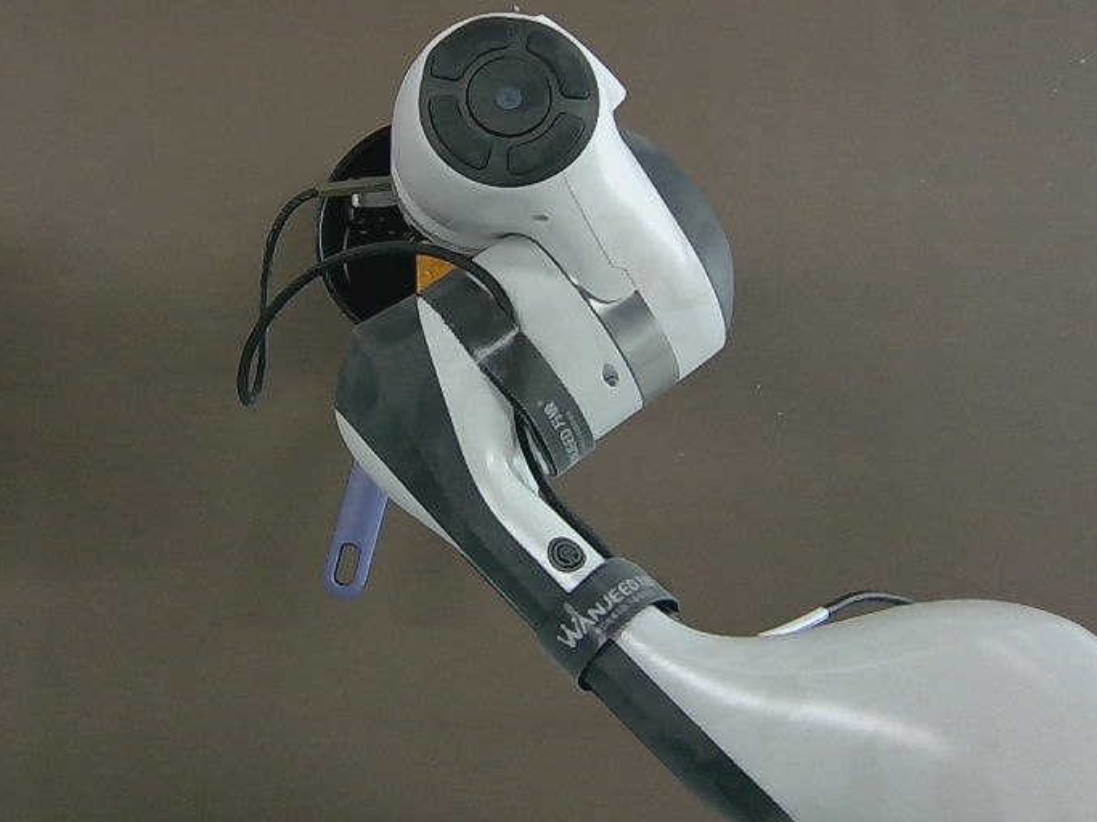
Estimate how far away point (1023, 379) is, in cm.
84.8
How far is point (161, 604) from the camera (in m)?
0.84
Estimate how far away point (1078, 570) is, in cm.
84.1
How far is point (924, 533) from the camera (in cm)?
83.9
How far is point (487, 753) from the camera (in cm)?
81.9
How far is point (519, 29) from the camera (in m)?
0.42
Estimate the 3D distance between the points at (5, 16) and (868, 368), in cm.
73.5
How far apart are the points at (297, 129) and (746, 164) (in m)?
0.36
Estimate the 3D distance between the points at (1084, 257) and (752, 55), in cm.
30.0
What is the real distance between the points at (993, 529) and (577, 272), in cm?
57.2
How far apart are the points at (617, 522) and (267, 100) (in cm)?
43.0
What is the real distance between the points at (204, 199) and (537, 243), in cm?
47.7
